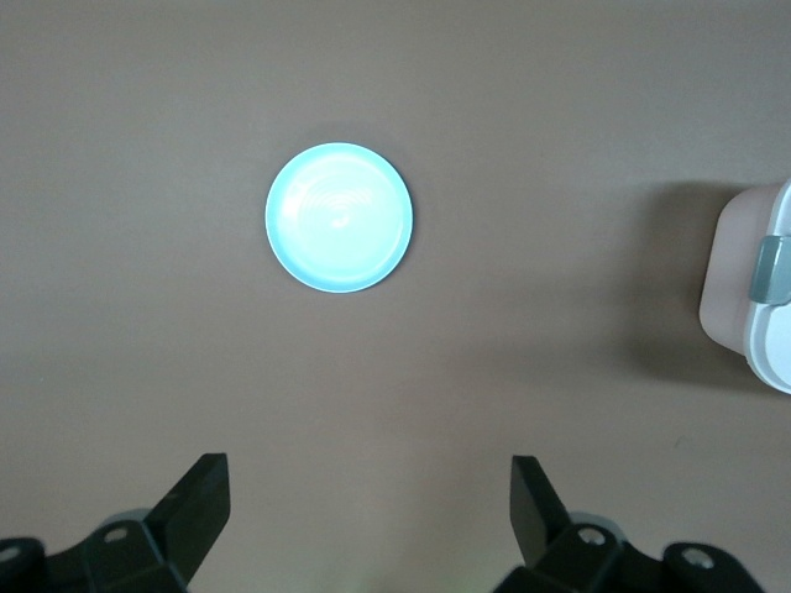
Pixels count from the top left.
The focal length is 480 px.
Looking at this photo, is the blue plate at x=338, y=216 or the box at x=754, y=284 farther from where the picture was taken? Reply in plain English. As for the blue plate at x=338, y=216 and the box at x=754, y=284, the farther away is the blue plate.
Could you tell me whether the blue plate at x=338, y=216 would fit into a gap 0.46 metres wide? Yes
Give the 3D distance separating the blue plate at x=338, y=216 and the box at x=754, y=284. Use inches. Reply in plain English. The box at x=754, y=284 lies at a distance from the blue plate at x=338, y=216 of about 17.9 inches.
